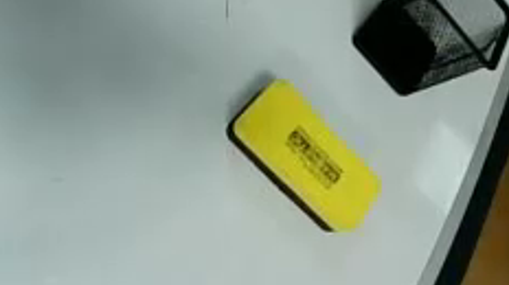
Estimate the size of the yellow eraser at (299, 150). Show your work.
True size: about 10.9 cm
Edge pixels: (251, 101), (362, 213)
Size in the image = sqrt((362 - 251)^2 + (213 - 101)^2) = 158 px
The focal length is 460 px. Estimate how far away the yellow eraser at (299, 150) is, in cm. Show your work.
Distance from the camera = focal length * true size / size in the image = 460 * 10.9 / 158 = 31.7 cm
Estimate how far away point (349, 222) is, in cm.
31.2
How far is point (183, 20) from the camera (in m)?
0.307
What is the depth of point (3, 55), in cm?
23.5
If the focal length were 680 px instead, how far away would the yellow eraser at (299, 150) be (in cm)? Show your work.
Distance from the camera = focal length * true size / size in the image = 680 * 10.9 / 158 = 46.9 cm
